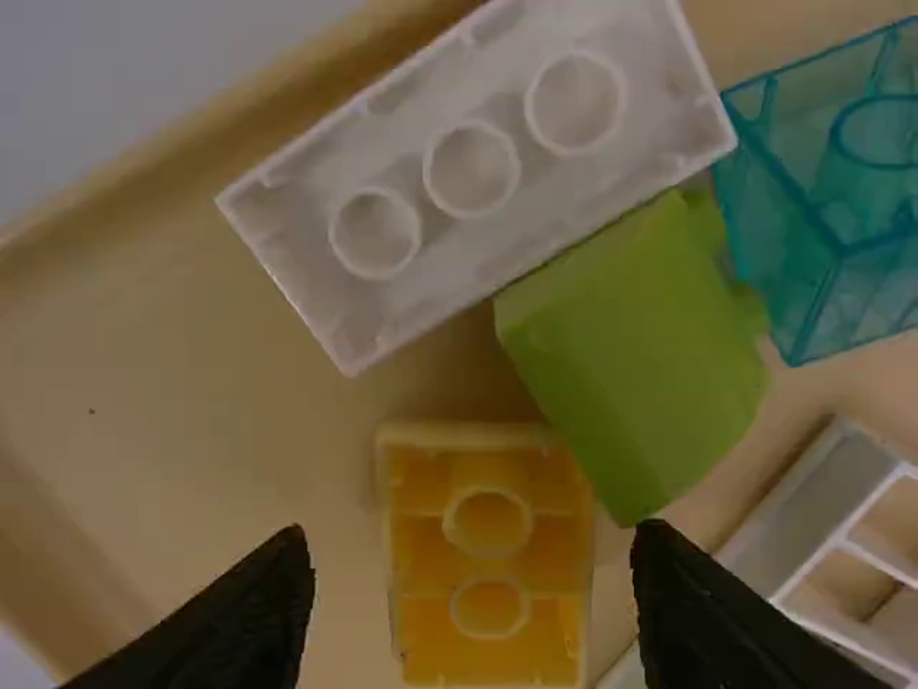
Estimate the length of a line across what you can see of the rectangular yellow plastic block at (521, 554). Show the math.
Real size: about 3.3 cm
Endpoints: (389, 554), (593, 554)
Size in the image = 593 - 389 = 204 px
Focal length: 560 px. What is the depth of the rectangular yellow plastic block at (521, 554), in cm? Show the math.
Distance = focal length * real size / size in the image = 560 * 3.3 / 204 = 9.1 cm
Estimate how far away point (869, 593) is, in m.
0.115
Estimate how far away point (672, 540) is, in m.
0.082
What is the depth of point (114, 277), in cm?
9.6
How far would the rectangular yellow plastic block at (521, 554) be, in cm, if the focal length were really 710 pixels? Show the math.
Distance = focal length * real size / size in the image = 710 * 3.3 / 204 = 11.5 cm
